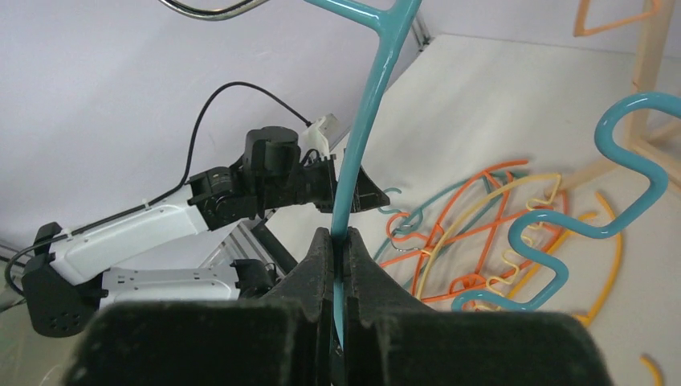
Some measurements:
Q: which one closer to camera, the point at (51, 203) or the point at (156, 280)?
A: point at (156, 280)
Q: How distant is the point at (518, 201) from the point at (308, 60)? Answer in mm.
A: 576
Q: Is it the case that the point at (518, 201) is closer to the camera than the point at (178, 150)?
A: Yes.
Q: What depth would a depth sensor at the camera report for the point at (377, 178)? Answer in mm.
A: 776
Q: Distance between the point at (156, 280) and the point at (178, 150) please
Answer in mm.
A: 342
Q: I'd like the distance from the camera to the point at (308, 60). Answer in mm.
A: 850
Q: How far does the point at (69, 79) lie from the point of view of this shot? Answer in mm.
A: 604
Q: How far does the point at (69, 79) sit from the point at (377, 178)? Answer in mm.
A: 608
